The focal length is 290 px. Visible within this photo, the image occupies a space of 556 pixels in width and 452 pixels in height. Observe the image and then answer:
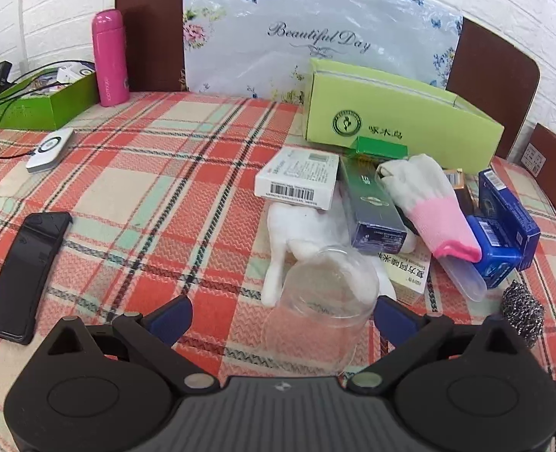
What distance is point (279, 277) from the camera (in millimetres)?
215

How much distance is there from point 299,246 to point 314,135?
18.2 centimetres

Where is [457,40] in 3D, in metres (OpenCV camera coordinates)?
(0.310, -0.324, 0.341)

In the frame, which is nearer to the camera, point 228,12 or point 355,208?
point 355,208

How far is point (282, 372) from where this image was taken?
0.552 ft

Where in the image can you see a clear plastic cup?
(324, 287)

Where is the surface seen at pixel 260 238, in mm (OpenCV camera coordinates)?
(-15, 11, 251)

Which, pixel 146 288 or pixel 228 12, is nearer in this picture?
pixel 146 288

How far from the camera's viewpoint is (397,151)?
284 millimetres

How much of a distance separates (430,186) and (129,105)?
0.492m

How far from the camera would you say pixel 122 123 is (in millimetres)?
382

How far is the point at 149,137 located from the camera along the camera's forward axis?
35.3 cm

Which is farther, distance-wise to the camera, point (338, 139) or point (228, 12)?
point (228, 12)

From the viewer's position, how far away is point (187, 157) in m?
0.327

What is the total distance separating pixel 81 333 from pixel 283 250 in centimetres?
16.6

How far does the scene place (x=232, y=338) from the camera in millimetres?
183

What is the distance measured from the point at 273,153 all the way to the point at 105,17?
1.374 feet

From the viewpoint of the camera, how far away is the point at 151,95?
0.482 meters
